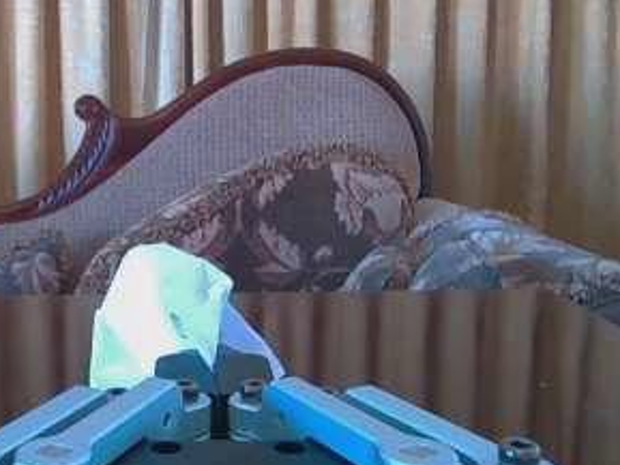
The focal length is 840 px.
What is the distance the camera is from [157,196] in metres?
1.89

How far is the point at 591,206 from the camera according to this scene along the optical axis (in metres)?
2.80

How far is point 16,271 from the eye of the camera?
169.9cm

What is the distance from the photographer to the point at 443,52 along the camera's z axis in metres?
2.62

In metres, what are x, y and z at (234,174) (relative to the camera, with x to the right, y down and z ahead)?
(-0.160, -0.122, 1.768)

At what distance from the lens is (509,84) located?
2.69 meters

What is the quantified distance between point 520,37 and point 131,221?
1.43 m

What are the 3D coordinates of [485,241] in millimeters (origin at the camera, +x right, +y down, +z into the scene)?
(311, 13, 1598)

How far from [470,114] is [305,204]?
3.589ft

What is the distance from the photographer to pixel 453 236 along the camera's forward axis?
1696 mm

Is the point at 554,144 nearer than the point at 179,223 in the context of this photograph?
No

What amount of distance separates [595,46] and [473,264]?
169.6cm

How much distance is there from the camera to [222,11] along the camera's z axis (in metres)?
2.47

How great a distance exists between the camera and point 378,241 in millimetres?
1758

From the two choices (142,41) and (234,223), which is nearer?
(234,223)

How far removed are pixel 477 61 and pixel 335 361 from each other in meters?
2.14

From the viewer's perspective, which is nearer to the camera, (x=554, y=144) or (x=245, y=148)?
(x=245, y=148)

